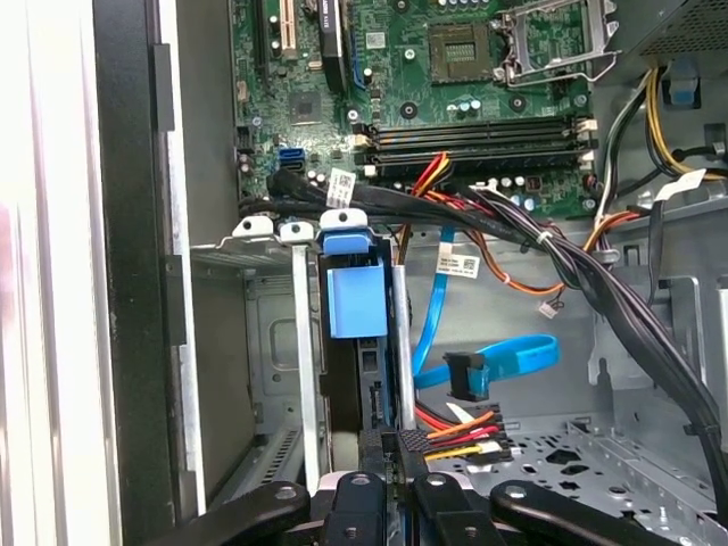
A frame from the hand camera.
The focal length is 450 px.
Question: Find which of point [585, 360] and the disk at [355, 305] lies farther from the camera.
Answer: Point [585, 360]

Question: How far away does point [725, 441] sit from the point where this was shot?
Answer: About 165 mm

Question: If you stretched a string from point [585, 360] straight to the disk at [355, 305], how long would it be?
Answer: About 228 mm

Question: What distance is point [263, 437] from the camera at?
Answer: About 315 mm

Question: Which has the larger depth value, point [388, 270] or point [600, 200]?
Answer: Point [600, 200]

Question: Guess how far point [266, 424] is from the lens.
Answer: About 318 mm

Question: Can you estimate how far point [600, 200] is from point [266, 424]?
Answer: About 276 mm

